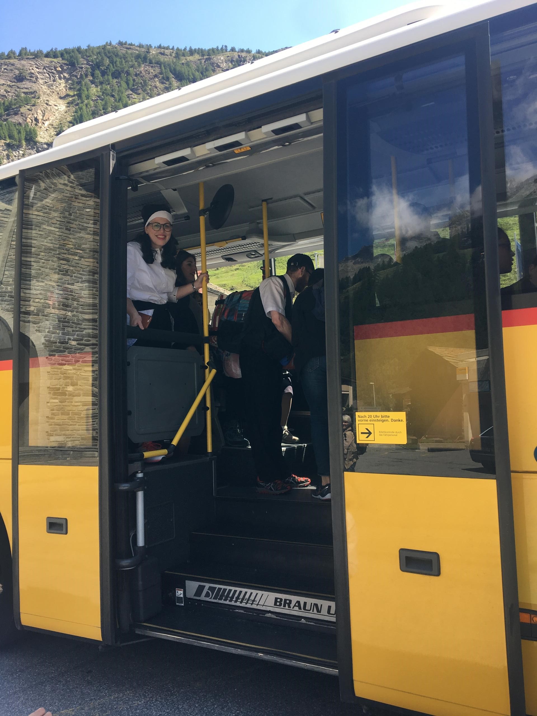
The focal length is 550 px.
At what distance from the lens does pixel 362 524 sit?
2164 millimetres

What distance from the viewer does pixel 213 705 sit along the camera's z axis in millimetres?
2719

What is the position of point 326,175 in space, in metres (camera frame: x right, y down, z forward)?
(0.25, -0.78, 2.36)

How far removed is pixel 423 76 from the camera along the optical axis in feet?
7.16

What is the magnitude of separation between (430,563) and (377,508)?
0.27 metres

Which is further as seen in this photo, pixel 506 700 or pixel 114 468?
pixel 114 468

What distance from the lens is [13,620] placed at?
345cm

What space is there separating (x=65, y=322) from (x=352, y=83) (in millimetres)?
1911

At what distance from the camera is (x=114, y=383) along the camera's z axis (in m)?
2.89

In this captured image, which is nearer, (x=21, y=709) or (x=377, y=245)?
(x=377, y=245)

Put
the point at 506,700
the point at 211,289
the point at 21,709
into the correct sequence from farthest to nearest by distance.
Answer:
the point at 211,289
the point at 21,709
the point at 506,700

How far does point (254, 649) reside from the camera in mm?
2598

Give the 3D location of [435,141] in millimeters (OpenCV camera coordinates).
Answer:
(650, -847, 2145)

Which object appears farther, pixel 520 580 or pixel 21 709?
pixel 21 709

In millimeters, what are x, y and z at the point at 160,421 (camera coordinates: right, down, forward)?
(-684, 402, 3484)

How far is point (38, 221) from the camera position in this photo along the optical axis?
3178mm

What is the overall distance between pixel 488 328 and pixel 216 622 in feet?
6.79

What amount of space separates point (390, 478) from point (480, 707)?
2.72 feet

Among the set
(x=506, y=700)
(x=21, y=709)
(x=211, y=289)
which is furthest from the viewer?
(x=211, y=289)

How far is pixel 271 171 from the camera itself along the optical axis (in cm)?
396

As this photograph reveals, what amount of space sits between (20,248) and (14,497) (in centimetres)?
144

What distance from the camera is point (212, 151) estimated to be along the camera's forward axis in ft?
9.54

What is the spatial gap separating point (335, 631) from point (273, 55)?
111 inches
